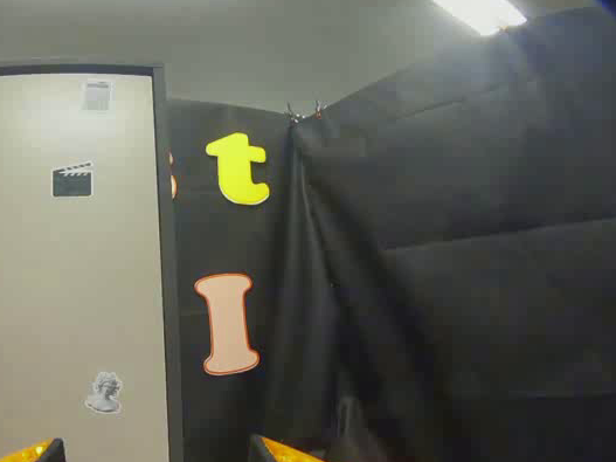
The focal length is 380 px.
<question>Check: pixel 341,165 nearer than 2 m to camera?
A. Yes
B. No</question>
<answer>A</answer>
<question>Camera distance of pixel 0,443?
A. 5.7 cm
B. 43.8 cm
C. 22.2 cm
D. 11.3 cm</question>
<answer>C</answer>
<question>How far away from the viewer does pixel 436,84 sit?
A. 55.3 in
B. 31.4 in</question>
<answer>B</answer>
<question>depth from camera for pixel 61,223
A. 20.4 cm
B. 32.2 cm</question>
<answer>B</answer>
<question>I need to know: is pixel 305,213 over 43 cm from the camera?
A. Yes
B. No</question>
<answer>A</answer>
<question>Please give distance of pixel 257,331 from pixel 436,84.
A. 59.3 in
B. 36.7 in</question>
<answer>B</answer>
